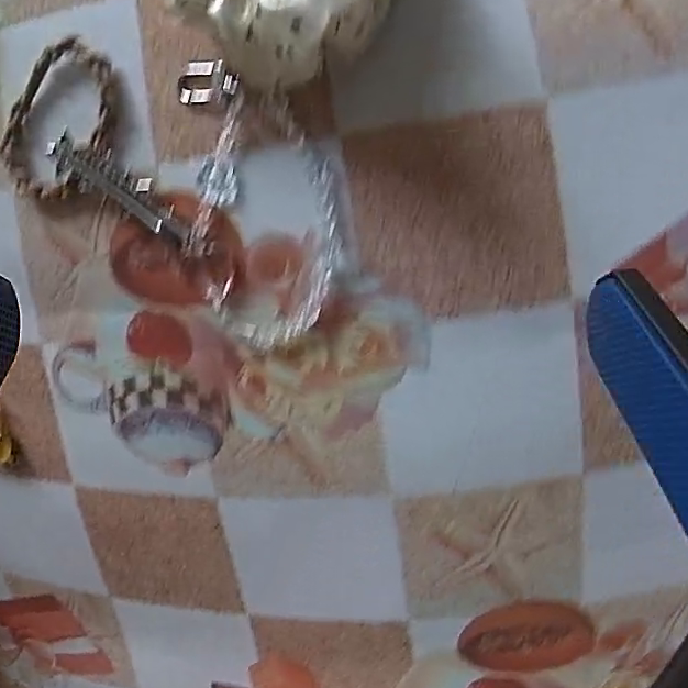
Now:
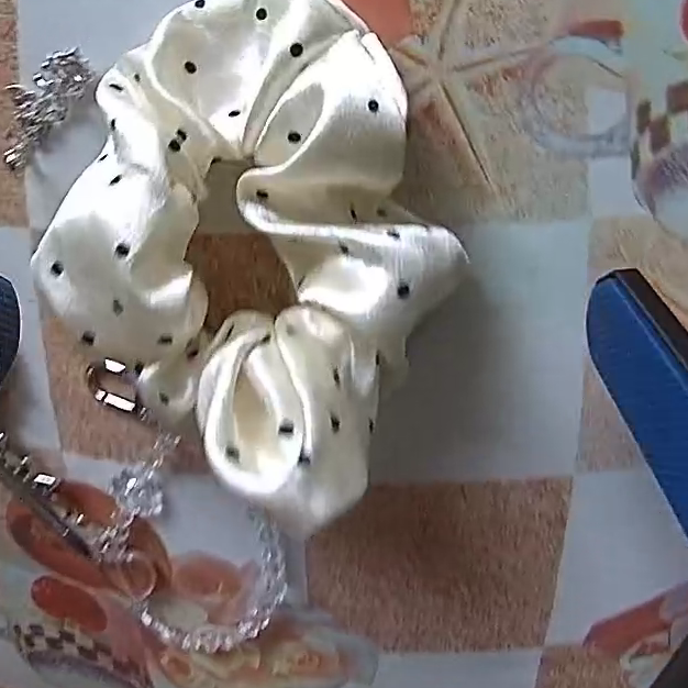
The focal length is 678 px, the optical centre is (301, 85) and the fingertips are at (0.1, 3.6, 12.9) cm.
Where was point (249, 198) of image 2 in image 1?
out of view
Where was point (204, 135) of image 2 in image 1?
out of view
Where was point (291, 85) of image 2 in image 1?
out of view
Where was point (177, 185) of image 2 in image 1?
out of view
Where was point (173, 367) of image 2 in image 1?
out of view
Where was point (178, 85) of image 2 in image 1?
out of view
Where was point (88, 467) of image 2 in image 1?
[177, 173]
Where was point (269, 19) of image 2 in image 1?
out of view
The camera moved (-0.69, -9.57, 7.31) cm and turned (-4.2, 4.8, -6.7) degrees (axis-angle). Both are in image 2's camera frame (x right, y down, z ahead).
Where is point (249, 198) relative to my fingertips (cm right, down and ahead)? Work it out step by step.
Same point in image 1: out of view, so can't triangulate
Estimated depth ≈ 12.3 cm
Right of the camera = (x - centre x) × depth / focal length = (249 - 301) × 12.3 / 678 = -0.9 cm
Down from the camera = (y - centre y) × depth / focal length = (198 - 85) × 12.3 / 678 = 2.1 cm
Offset = (right, down, depth) - fingertips = (-0.9, 2.1, 12.3) - (0.1, 3.6, 12.9) = (-1.0, -1.5, -0.6) cm
Is that point where the fingertips would close? maybe
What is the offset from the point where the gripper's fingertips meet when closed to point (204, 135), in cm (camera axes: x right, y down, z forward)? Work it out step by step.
Same point in image 1: out of view, so can't triangulate
Estimated depth ≈ 12.6 cm
Right of the camera = (x - centre x) × depth / focal length = (204 - 301) × 12.6 / 678 = -1.8 cm
Down from the camera = (y - centre y) × depth / focal length = (135 - 85) × 12.6 / 678 = 0.9 cm
Offset = (right, down, depth) - fingertips = (-1.8, 0.9, 12.6) - (0.1, 3.6, 12.9) = (-1.9, -2.7, -0.3) cm
Is that point where the fingertips would close? no
